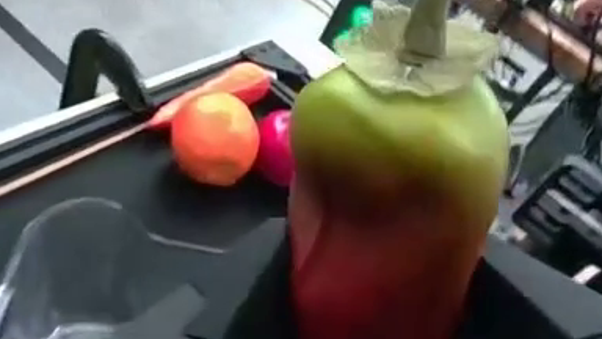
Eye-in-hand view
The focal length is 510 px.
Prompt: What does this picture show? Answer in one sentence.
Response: A green and red pepper-like item is held close to the camera above a dark surface, with an orange round fruit, a pinkish-red round item and an orange carrot-like item behind it.

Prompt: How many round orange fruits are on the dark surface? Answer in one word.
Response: One

Prompt: Pick the nearer of the spot at pixel (71, 14) and the spot at pixel (383, 215). Use a full sentence.
Response: The nearer to the camera, of the spot at pixel (71, 14) and the spot at pixel (383, 215), is the spot at pixel (383, 215).

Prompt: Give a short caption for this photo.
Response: Toy-like produce over a dark surface

Prompt: Could you work out the distance between the pepper near (394, 215) and the spot at pixel (0, 107)? I need it in millimeters. Use a full sentence.
Response: The direct distance between the pepper near (394, 215) and the spot at pixel (0, 107) works out to 1649 millimetres.

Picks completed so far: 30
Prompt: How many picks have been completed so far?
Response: 30 picks

